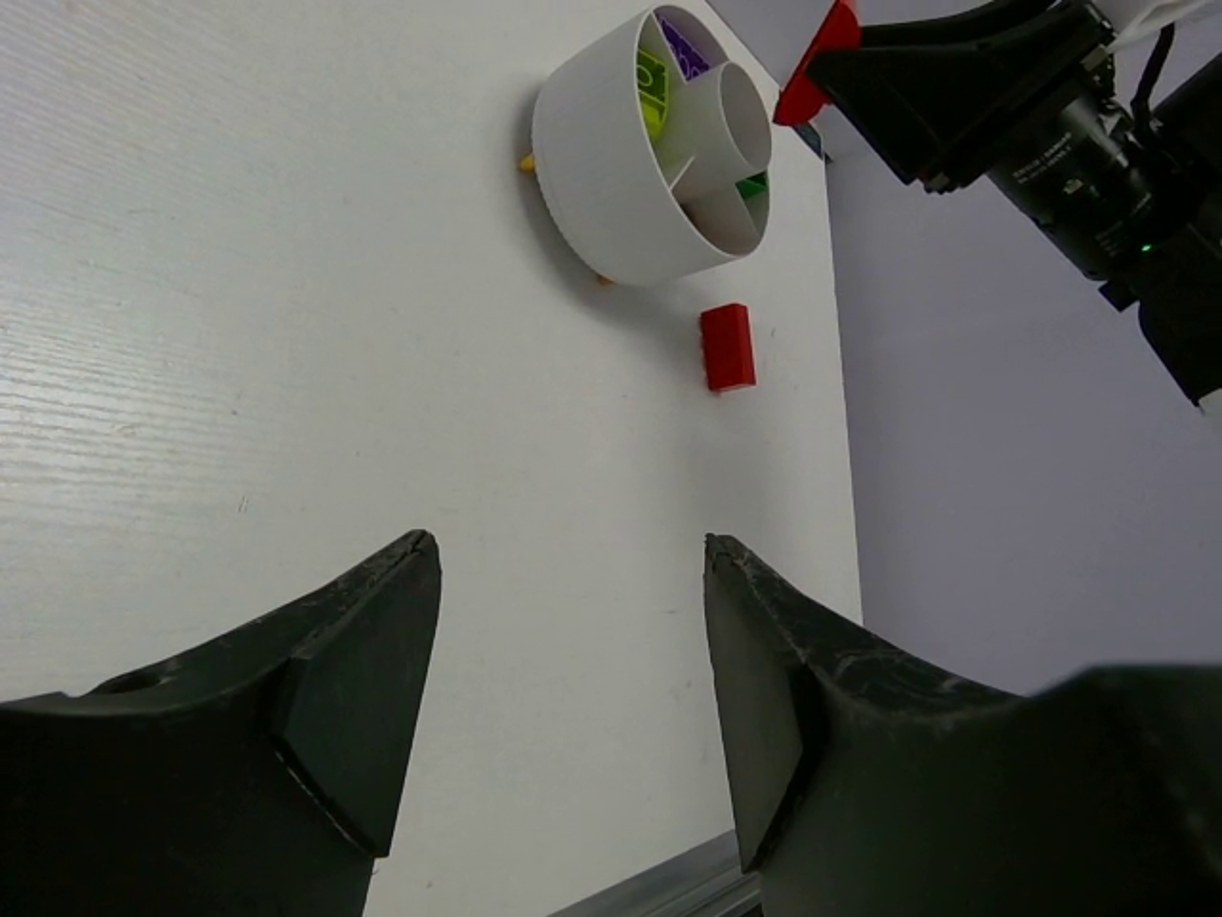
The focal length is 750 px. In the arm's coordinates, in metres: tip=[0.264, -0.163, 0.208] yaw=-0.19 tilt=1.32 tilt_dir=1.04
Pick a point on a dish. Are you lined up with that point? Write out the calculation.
Dish: at (592, 153)
Spot straight below the gripper: (151, 600)
Offset right in the picture ≈ 0.157 m
Offset up in the picture ≈ 0.247 m
Picture right, in the arm's axes = (cos(yaw), sin(yaw)) = (cos(-0.19), sin(-0.19)) = (0.982, -0.189)
Picture up, in the arm's axes = (-sin(yaw), cos(yaw)) = (0.189, 0.982)
Move = offset right × picture right + offset up × picture up = 0.157 × (0.982, -0.189) + 0.247 × (0.189, 0.982) = (0.201, 0.213) m
Goal = tip + move = (0.264, -0.163) + (0.201, 0.213) = (0.465, 0.050) m
Length of the move = √(0.201² + 0.213²) = 0.293 m
Lined up (within 0.02 m)? 0.293 ≥ 0.02, so no
